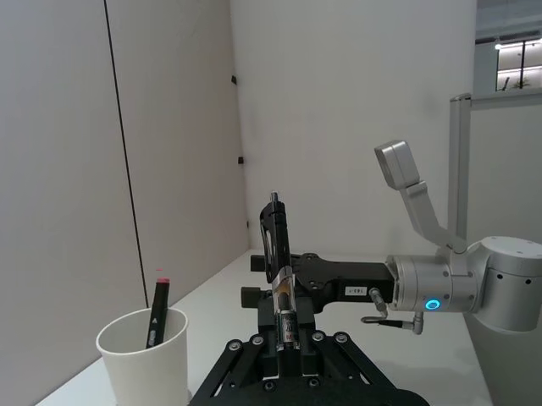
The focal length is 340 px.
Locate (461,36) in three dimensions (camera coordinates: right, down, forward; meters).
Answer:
(0.391, -0.335, 0.684)

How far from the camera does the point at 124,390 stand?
307 mm

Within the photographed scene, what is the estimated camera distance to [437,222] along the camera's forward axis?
318mm

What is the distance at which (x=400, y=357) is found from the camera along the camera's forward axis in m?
0.447

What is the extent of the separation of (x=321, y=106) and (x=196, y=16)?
13.63 inches

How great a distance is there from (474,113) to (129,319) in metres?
0.710

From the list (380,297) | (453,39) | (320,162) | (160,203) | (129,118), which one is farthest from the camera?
(320,162)

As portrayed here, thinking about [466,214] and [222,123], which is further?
[222,123]

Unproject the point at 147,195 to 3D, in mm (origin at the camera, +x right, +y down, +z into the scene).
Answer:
(-214, -4, 571)

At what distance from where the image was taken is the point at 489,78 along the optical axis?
234.5cm

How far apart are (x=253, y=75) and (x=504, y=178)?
620 millimetres

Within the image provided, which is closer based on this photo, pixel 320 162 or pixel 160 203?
pixel 160 203

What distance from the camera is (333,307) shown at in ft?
1.966

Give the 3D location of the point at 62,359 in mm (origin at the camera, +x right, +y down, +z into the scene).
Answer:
(-268, 207, 421)

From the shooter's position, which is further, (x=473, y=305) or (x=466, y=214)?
(x=466, y=214)

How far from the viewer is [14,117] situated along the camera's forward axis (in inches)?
14.58

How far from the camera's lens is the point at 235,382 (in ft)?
0.413

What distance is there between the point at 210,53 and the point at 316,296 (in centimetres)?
64.9

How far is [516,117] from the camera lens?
643 millimetres

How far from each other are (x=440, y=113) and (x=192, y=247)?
60.7cm

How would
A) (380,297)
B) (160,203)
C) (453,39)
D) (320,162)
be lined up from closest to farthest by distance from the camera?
(380,297)
(160,203)
(453,39)
(320,162)

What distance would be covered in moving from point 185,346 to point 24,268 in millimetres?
211

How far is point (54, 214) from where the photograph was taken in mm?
414
